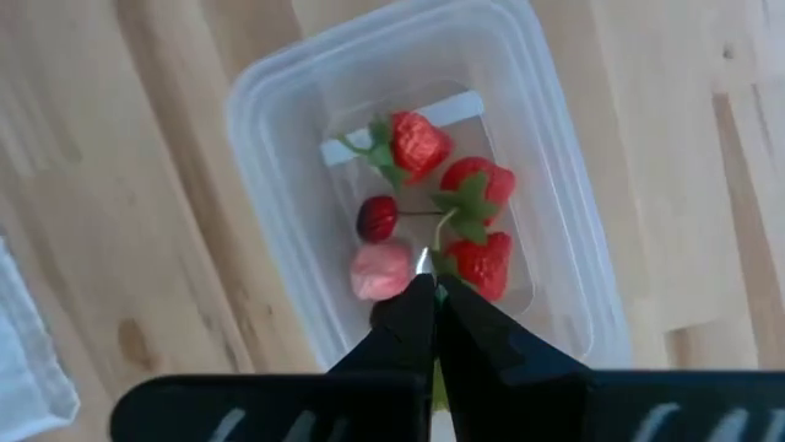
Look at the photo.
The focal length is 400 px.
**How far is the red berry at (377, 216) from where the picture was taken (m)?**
0.192 m.

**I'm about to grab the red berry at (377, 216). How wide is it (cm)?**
2.0 cm.

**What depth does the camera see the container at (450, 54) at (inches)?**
7.5 in.

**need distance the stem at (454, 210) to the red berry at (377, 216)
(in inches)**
1.5 in.

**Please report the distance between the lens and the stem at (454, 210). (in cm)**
18.5 cm.

